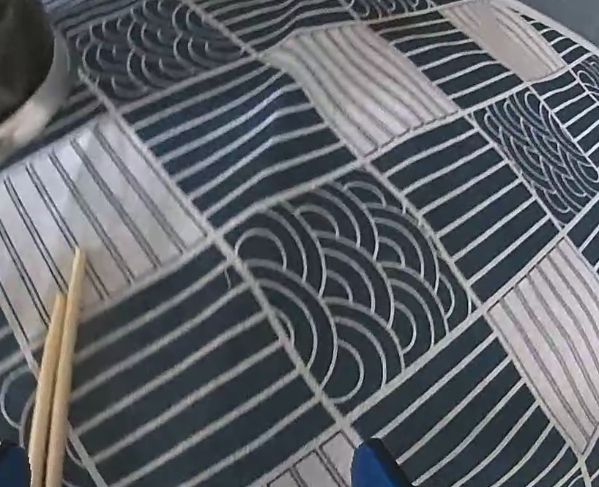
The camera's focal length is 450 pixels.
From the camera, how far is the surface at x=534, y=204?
From where the picture was taken, the surface at x=534, y=204 is about 199 mm away.

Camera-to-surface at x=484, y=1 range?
The camera depth at the surface at x=484, y=1 is 286 mm.

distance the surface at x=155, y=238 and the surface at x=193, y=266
The distance separating the surface at x=155, y=238 and the surface at x=193, y=266 is roughly 17 mm.

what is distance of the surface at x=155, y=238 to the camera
The picture puts the surface at x=155, y=238 at a depth of 152 mm.

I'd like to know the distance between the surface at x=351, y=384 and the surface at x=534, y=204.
The distance of the surface at x=351, y=384 from the surface at x=534, y=204 is about 132 mm.

